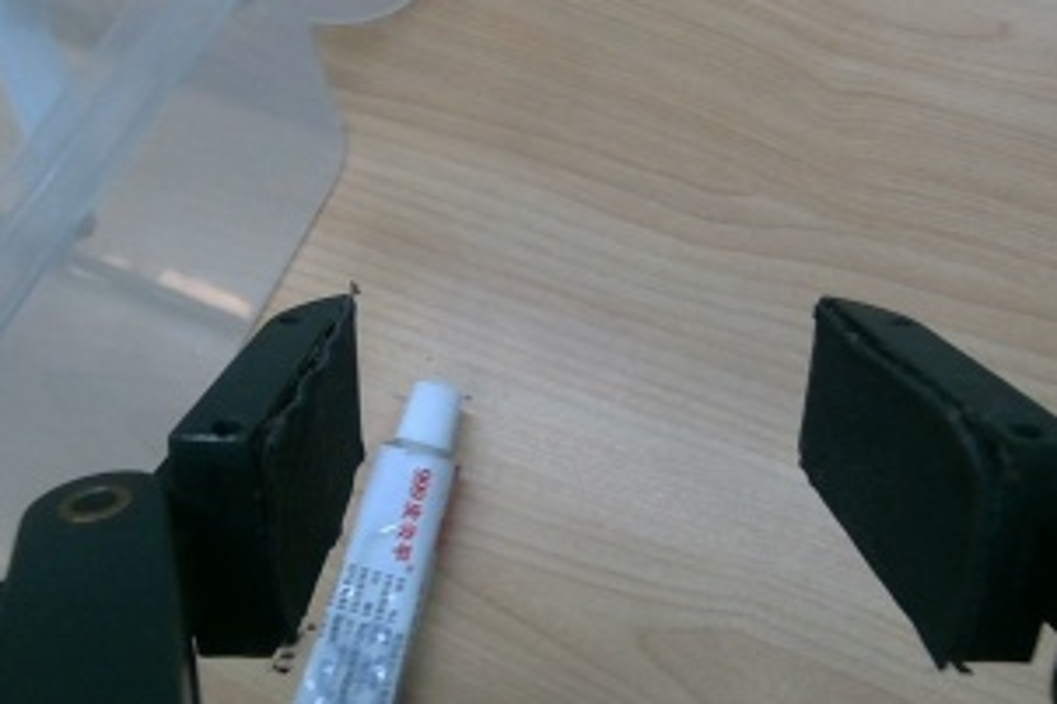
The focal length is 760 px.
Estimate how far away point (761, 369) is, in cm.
21.3
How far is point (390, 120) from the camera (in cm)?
24.6
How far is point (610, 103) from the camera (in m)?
0.247
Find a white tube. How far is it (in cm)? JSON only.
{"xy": [379, 579], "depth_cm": 17.8}
